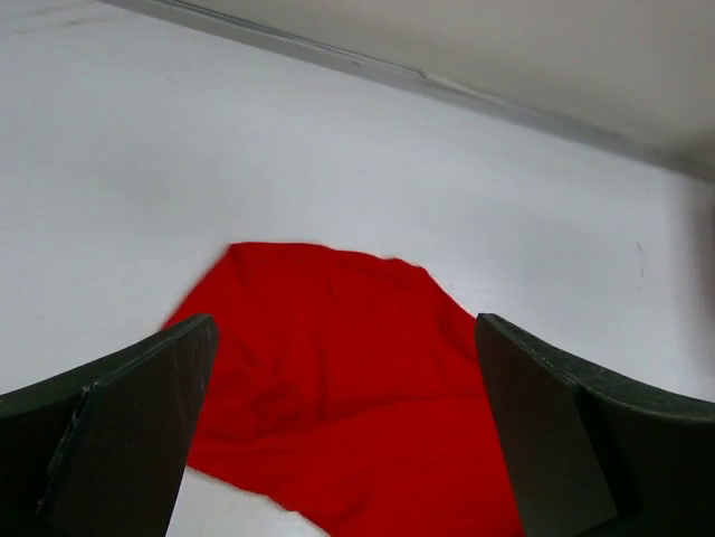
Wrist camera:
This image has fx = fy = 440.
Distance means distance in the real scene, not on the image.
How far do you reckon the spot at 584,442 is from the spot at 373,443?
about 31.6 centimetres

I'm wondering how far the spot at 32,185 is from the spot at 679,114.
about 67.7 centimetres

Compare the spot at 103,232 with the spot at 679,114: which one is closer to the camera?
the spot at 103,232

